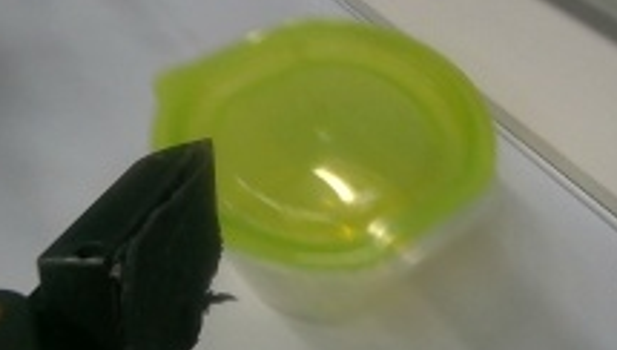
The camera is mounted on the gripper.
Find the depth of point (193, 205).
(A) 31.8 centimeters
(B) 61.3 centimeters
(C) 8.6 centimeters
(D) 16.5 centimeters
(C) 8.6 centimeters

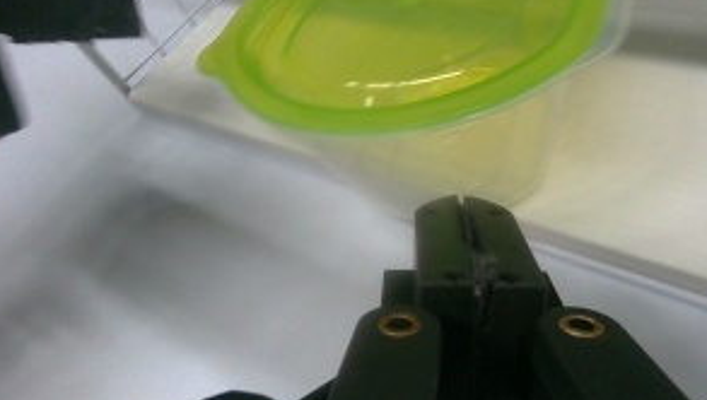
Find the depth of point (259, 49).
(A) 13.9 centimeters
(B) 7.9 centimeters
(A) 13.9 centimeters

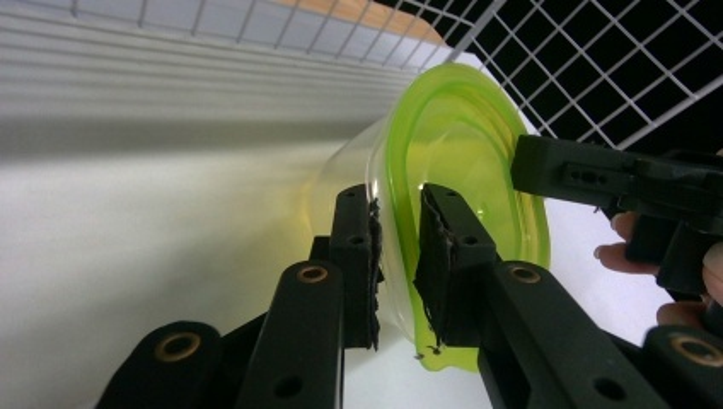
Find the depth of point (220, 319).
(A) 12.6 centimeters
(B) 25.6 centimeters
(A) 12.6 centimeters

